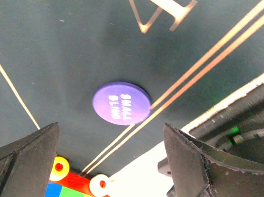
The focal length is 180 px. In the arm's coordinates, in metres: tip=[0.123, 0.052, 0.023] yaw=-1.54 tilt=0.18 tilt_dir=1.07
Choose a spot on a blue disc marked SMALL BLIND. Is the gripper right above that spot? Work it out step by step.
Blue disc marked SMALL BLIND: pixel (121, 103)
Where the gripper would land: (114, 114)
Offset right in the image ≈ 0.006 m
Offset up in the image ≈ 0.016 m
Image right, in the arm's axes = (cos(yaw), sin(yaw)) = (cos(-1.54), sin(-1.54)) = (0.031, -1.000)
Image up, in the arm's axes = (-sin(yaw), cos(yaw)) = (1.000, 0.031)
Move = offset right × image right + offset up × image up = 0.006 × (0.031, -1.000) + 0.016 × (1.000, 0.031) = (0.016, -0.006) m
New position = tip + move = (0.123, 0.052) + (0.016, -0.006) = (0.139, 0.046) m
Distance to move = √(0.016² + (-0.006)²) = 0.017 m
Lined up (within 0.02 m)? 0.017 < 0.02, so yes
